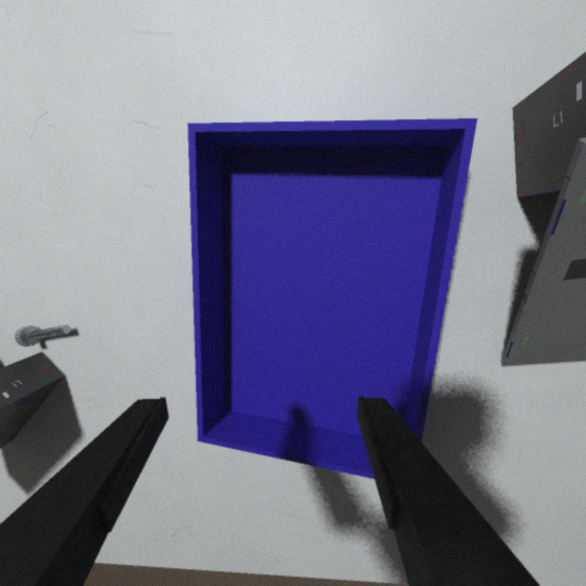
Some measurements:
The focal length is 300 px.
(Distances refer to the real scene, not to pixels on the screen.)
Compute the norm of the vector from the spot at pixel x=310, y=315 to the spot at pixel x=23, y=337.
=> ~26.5 cm.
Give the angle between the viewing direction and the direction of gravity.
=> ~18 degrees.
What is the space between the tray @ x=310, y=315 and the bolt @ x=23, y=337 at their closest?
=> ~14.3 cm.
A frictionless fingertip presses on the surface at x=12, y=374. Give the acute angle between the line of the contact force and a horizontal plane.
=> ~0 degrees.
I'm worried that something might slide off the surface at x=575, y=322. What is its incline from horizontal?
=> ~33 degrees.
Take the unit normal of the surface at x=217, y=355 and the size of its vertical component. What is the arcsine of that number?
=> ~0 degrees.
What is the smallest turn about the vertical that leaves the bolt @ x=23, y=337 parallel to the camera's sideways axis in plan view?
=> ~13 degrees.
